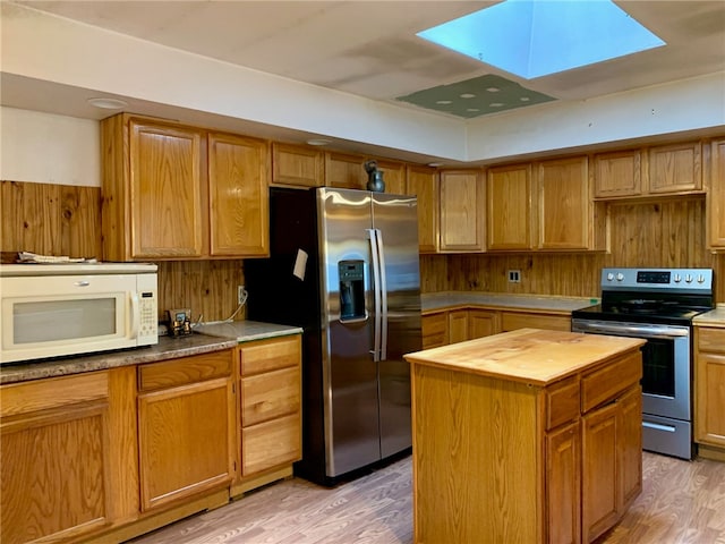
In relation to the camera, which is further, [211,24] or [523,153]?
[523,153]

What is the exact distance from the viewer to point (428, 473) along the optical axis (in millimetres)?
2311

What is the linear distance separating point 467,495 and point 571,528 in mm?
422

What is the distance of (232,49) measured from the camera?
2.61 metres

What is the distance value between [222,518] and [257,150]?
2.07 m

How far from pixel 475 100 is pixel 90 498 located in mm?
3159

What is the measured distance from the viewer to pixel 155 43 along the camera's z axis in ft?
8.25

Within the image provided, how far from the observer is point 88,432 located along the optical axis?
235 cm

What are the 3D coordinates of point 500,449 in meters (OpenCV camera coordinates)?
(0.53, 0.68, 2.07)

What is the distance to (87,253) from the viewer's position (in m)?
2.90

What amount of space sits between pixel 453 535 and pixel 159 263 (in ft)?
7.17

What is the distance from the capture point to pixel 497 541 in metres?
2.08

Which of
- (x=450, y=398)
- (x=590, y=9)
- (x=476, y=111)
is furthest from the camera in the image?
(x=476, y=111)

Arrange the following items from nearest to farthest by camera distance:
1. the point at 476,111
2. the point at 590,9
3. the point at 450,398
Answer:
the point at 450,398, the point at 590,9, the point at 476,111

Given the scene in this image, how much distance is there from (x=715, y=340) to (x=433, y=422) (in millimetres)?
2169

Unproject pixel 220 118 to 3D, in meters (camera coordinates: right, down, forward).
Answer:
(-0.75, -0.81, 2.84)

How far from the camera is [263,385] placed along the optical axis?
120 inches

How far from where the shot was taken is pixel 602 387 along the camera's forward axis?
2326 millimetres

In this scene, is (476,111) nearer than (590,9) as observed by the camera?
No

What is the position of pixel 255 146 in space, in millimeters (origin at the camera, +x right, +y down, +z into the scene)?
(-646, -756, 3246)

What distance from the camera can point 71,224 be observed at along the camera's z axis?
2.84 meters

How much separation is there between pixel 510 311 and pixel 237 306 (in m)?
2.27
